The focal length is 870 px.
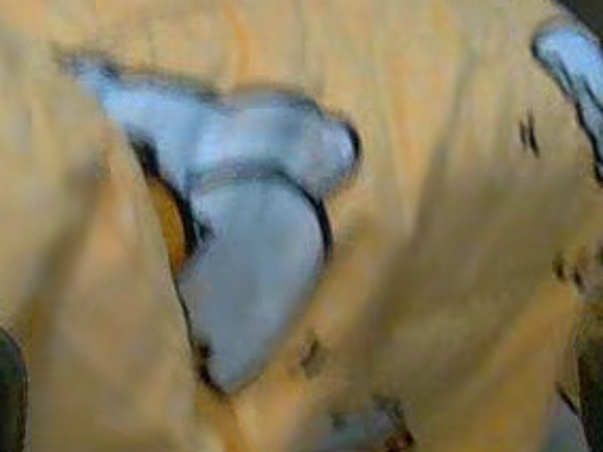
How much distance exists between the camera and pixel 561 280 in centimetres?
62.5

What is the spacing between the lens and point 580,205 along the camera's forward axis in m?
0.603

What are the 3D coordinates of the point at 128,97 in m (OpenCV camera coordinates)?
(-0.077, -0.056, 0.379)

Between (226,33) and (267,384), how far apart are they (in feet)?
0.591

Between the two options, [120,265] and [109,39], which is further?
[109,39]

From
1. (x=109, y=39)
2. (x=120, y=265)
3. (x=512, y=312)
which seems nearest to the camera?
(x=120, y=265)

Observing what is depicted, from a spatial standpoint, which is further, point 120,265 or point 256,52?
point 256,52

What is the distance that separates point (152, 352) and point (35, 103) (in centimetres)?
10.1

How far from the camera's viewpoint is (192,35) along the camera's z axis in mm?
421

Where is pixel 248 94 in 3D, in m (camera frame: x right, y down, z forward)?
(-0.026, -0.062, 0.418)

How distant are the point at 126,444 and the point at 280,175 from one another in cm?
15.5

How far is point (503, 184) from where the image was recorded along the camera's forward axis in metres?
0.537

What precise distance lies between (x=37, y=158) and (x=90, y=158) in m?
0.022

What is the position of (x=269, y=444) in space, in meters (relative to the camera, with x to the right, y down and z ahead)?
(-0.017, 0.114, 0.440)

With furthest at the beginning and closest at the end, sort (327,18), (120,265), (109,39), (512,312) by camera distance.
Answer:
(512,312)
(327,18)
(109,39)
(120,265)

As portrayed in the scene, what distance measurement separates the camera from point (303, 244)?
0.429m

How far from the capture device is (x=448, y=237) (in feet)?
1.704

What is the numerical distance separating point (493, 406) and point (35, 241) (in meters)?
0.452

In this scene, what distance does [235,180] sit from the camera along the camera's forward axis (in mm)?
404

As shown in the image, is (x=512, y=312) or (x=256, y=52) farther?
(x=512, y=312)

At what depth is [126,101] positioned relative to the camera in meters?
0.378

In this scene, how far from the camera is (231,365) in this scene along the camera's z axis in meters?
0.429

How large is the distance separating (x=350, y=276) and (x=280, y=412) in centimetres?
8.0
